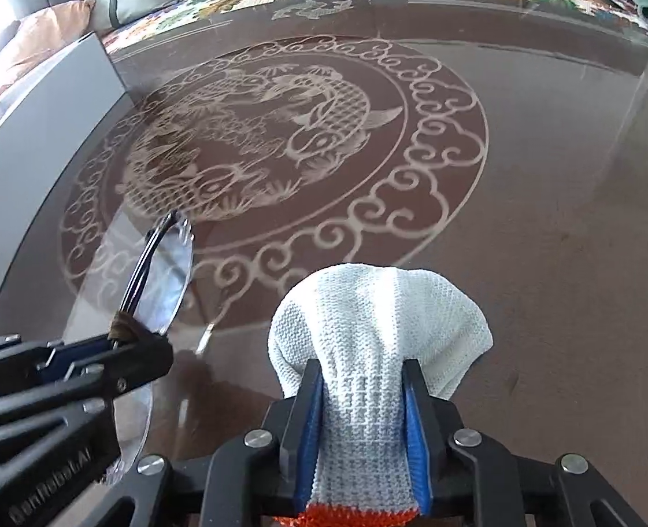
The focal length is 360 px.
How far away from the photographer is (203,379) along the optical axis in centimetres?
15.9

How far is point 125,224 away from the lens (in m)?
0.231

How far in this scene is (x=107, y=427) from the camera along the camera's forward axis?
0.080m

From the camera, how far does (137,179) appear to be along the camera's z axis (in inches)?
10.11

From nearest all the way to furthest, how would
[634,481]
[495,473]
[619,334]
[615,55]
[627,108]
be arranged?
[495,473]
[634,481]
[619,334]
[627,108]
[615,55]

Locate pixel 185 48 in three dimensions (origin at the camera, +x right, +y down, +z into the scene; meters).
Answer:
(-0.206, -0.307, 0.415)

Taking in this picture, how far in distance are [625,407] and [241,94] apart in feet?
1.161

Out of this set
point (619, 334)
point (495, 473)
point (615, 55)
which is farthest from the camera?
point (615, 55)

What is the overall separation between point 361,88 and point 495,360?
0.224 meters

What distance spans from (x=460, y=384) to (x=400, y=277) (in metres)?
0.055

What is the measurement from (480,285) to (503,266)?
0.017 metres

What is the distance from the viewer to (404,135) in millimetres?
219

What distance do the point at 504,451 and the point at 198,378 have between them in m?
0.140

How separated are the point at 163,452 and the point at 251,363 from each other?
2.59 inches

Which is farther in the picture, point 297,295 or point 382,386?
point 297,295

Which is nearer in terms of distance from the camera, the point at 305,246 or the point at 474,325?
the point at 474,325

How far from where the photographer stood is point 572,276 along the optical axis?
0.147m

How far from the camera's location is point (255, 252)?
0.191 metres

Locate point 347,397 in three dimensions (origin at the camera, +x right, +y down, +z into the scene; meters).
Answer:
(0.007, 0.040, 0.102)

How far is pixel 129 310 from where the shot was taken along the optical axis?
14.7 cm

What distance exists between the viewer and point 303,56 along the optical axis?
31.0 centimetres

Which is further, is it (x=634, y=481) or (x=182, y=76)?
(x=182, y=76)

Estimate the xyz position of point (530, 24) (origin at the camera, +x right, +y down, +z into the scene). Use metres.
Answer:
(0.241, -0.299, 0.307)
